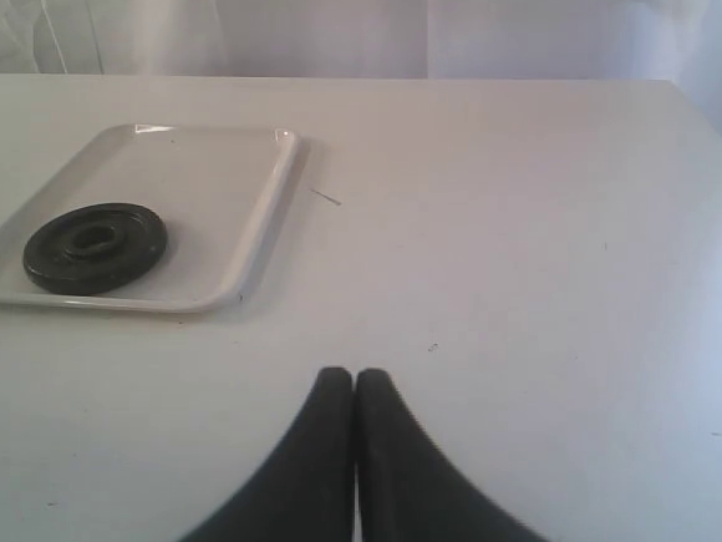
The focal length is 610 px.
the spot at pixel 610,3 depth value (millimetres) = 588
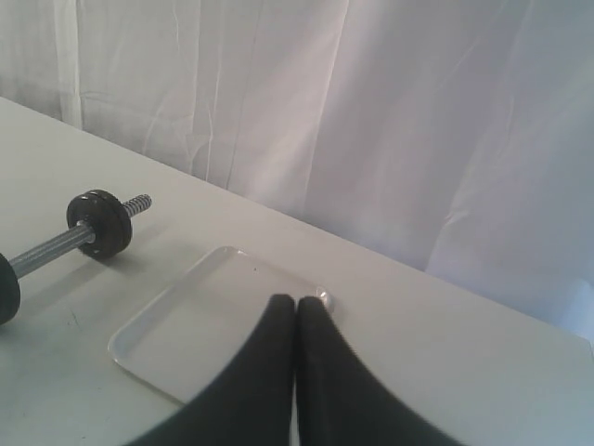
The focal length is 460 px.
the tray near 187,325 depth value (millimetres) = 551
